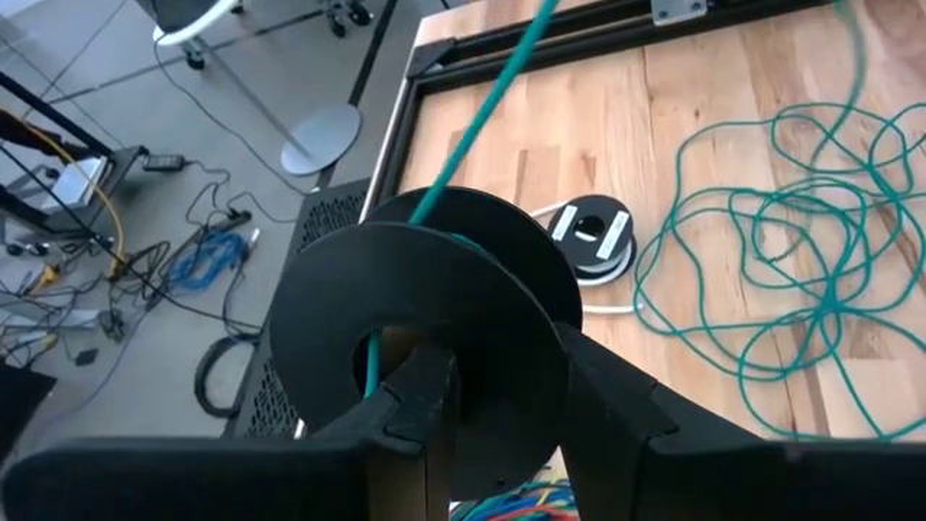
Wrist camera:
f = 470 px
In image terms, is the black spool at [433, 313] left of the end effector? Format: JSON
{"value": true}
